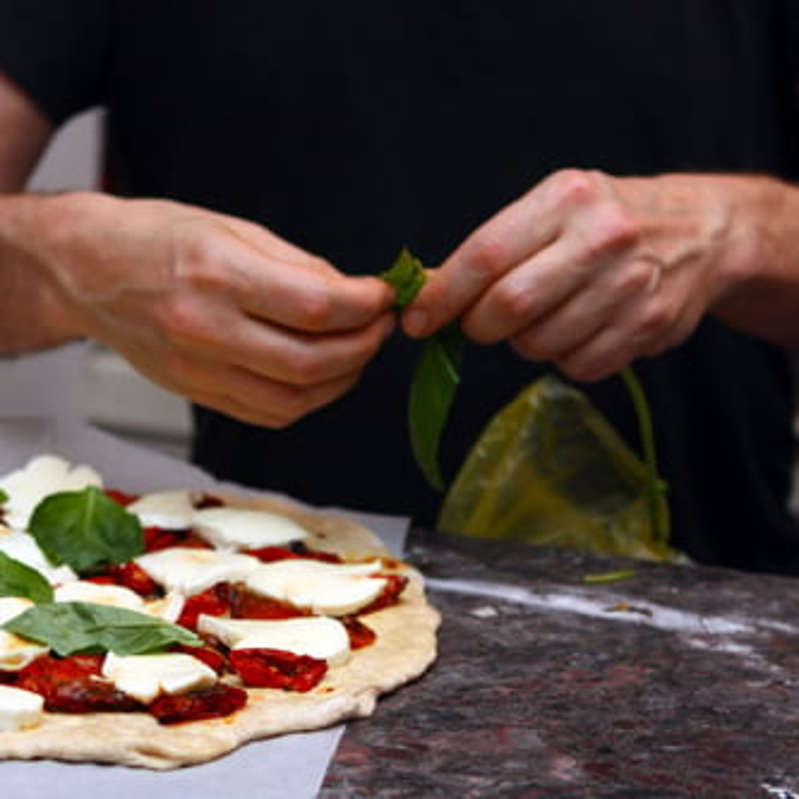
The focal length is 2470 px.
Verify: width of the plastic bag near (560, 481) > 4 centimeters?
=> yep
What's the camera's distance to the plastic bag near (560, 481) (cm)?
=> 120.3
